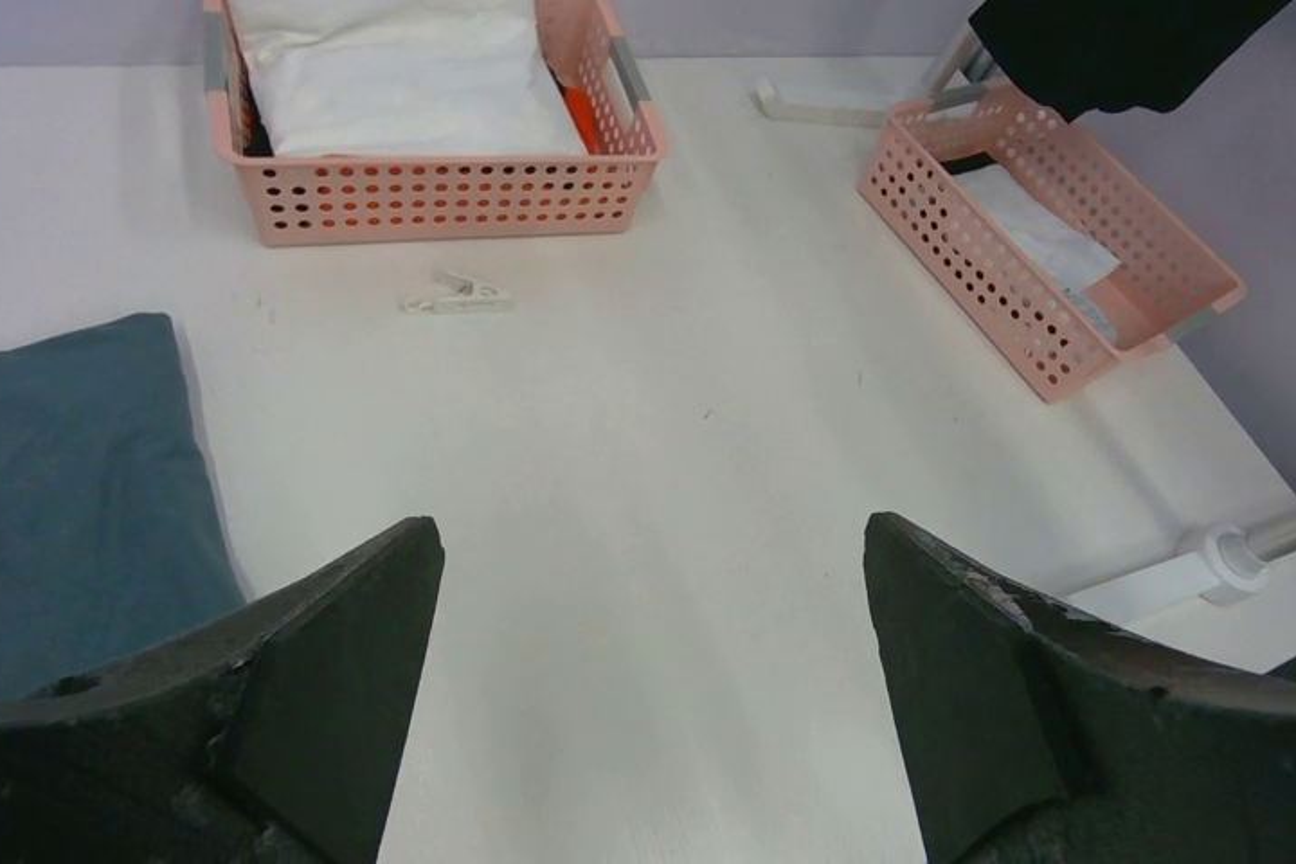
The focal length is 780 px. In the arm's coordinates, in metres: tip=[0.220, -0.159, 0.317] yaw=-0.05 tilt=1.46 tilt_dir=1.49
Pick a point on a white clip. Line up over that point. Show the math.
White clip: pixel (477, 296)
Going straight down, the gripper lands at: (510, 786)
Error right in the image ≈ -0.054 m
Error up in the image ≈ 0.310 m
Image right, in the arm's axes = (cos(yaw), sin(yaw)) = (cos(-0.05), sin(-0.05)) = (0.999, -0.050)
Image up, in the arm's axes = (-sin(yaw), cos(yaw)) = (0.050, 0.999)
Move = error right × image right + error up × image up = -0.054 × (0.999, -0.050) + 0.310 × (0.050, 0.999) = (-0.038, 0.312) m
Goal = tip + move = (0.220, -0.159) + (-0.038, 0.312) = (0.182, 0.153) m
Length of the move = √((-0.038)² + 0.312²) = 0.314 m
Lined up before moving (within 0.02 m)? 0.314 ≥ 0.02, so no
